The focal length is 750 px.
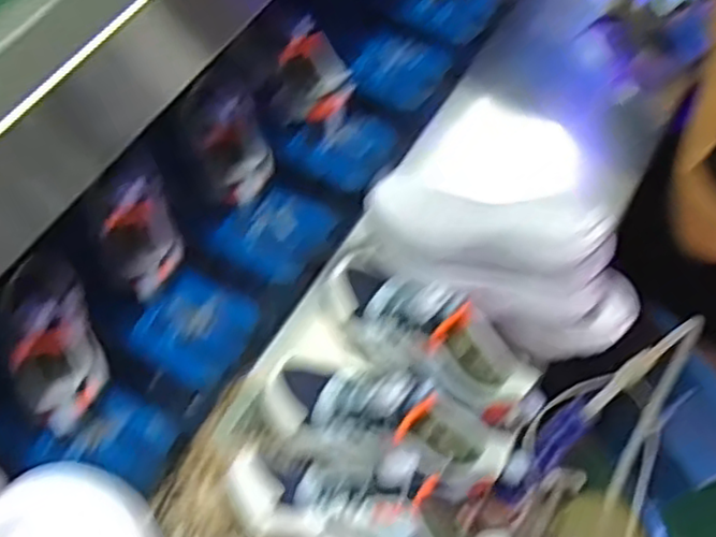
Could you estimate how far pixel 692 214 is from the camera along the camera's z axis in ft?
2.566

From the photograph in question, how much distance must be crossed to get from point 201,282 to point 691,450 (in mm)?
774

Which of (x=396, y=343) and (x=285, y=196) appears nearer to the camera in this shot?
(x=396, y=343)

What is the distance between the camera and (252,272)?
789 millimetres

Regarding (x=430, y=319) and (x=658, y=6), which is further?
(x=658, y=6)

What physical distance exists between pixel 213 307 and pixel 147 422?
0.129 metres

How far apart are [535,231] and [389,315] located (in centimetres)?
14.6

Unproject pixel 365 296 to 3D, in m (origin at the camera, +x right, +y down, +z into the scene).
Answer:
(0.007, 0.027, 0.702)

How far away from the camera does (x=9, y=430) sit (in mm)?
659

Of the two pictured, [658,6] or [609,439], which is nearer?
[609,439]

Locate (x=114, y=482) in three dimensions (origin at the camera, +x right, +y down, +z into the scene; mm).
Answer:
(-95, 84, 292)

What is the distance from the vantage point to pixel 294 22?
2.811 feet

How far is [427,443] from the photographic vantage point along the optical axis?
0.587 m

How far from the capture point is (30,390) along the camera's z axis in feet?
2.141

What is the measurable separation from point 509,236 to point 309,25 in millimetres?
364

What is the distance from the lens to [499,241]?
638mm

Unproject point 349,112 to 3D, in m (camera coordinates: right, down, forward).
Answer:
(-0.010, -0.181, 0.866)

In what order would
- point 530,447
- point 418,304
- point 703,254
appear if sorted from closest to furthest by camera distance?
1. point 530,447
2. point 418,304
3. point 703,254

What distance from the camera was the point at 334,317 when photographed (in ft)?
2.371

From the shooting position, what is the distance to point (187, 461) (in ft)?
2.112

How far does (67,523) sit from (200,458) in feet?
1.253

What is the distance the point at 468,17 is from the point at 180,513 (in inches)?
28.06

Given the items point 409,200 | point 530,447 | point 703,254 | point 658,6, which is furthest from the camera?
point 658,6
